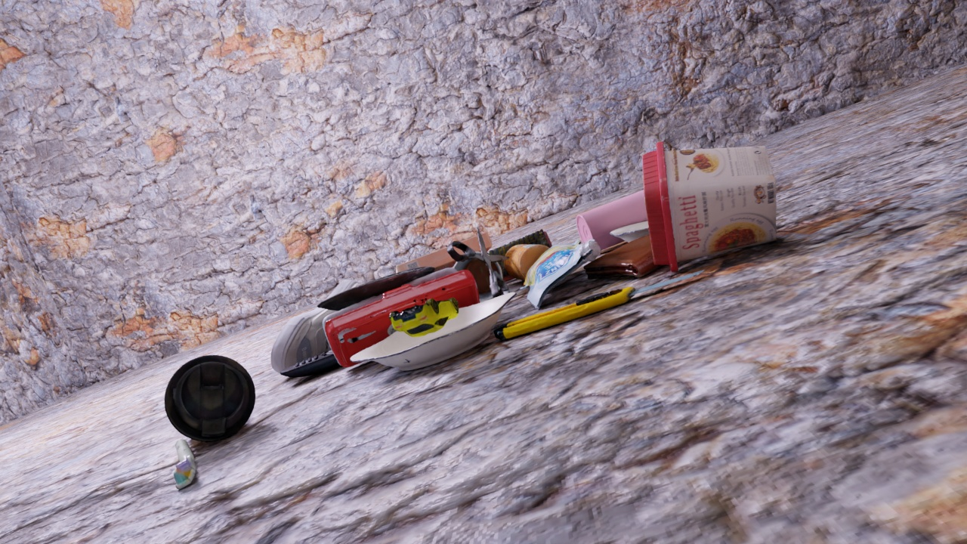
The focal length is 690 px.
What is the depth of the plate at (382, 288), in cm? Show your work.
Edge pixels: (320, 307), (430, 266)
True span ~ 17.3 cm
Span in the image = sqrt((430 - 320)**2 + (307 - 266)**2) = 117 px
Distance = focal length * true span / span in the image = 690 * 17.3 / 117 = 102.0 cm
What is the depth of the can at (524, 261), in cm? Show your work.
Edge pixels: (540, 244), (514, 277)
True span ~ 6.6 cm
Span in the image = sqrt((540 - 514)**2 + (277 - 244)**2) = 42 px
Distance = focal length * true span / span in the image = 690 * 6.6 / 42 = 108.4 cm
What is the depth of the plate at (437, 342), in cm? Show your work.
Edge pixels: (351, 356), (511, 298)
True span ~ 19.0 cm
Span in the image = sqrt((511 - 351)**2 + (356 - 298)**2) = 170 px
Distance = focal length * true span / span in the image = 690 * 19.0 / 170 = 77.1 cm
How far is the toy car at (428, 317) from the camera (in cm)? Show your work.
Edge pixels: (391, 329), (458, 306)
True span ~ 7.3 cm
Span in the image = sqrt((458 - 391)**2 + (329 - 306)**2) = 71 px
Distance = focal length * true span / span in the image = 690 * 7.3 / 71 = 70.9 cm
